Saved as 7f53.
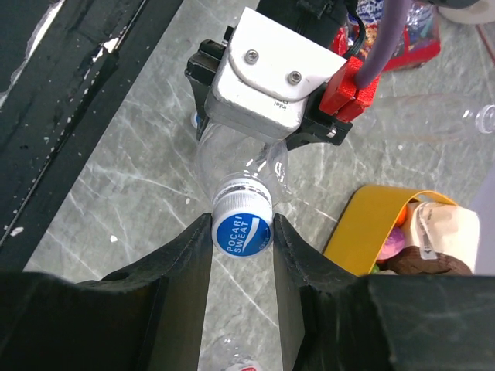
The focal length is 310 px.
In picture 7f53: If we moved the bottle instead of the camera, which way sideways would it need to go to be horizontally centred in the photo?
left
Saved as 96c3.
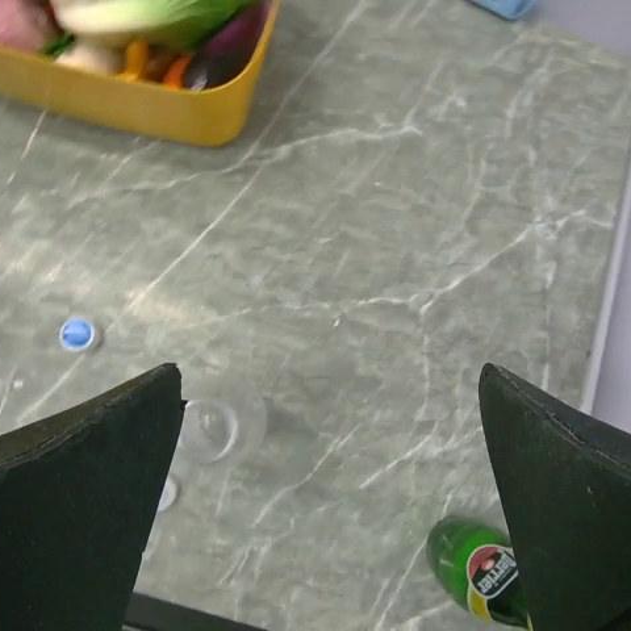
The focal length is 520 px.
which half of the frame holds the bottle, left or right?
right
